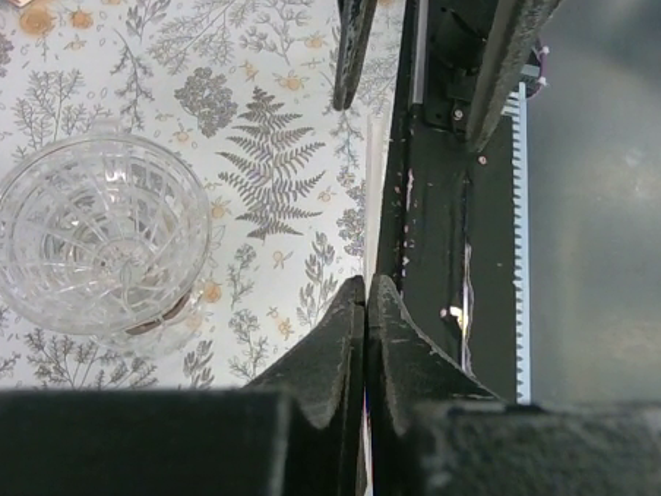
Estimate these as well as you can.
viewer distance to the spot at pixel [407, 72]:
23.6 inches
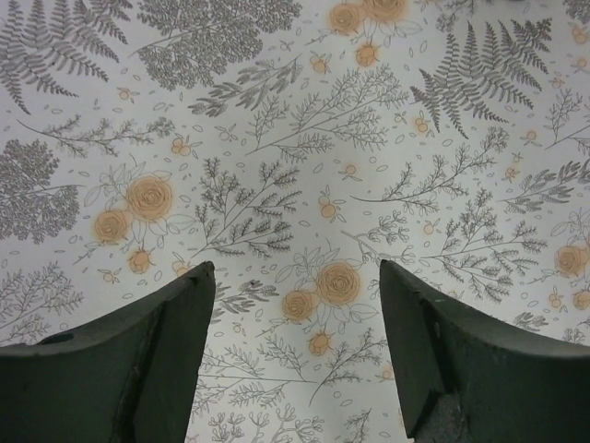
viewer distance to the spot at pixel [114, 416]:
2.7 inches
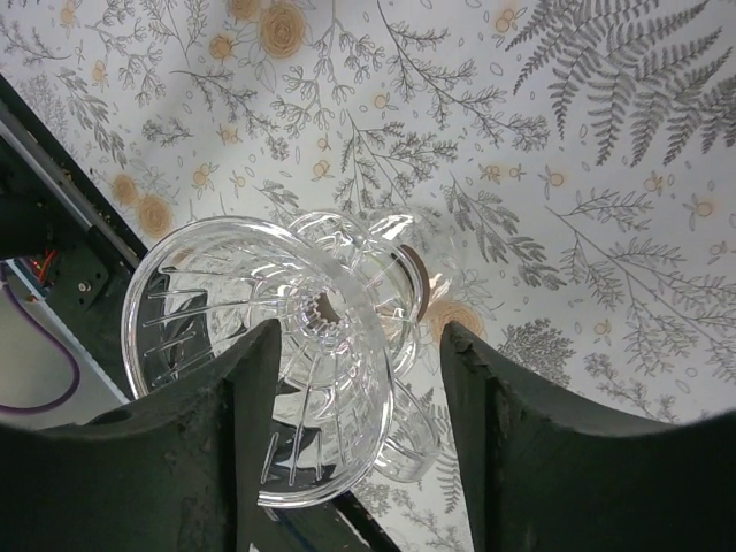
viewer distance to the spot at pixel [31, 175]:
17.6 inches
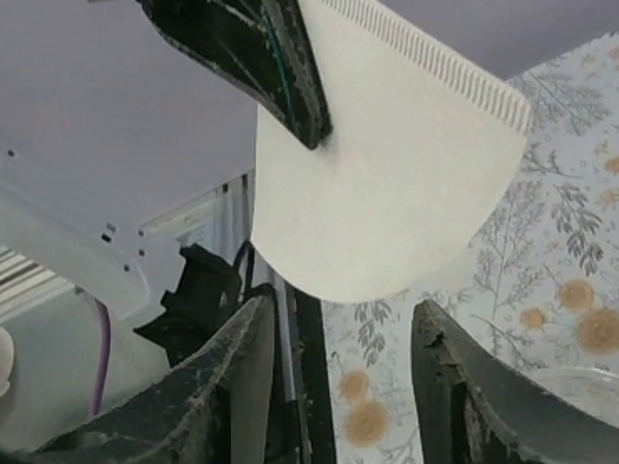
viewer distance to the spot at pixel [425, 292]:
23.5 inches
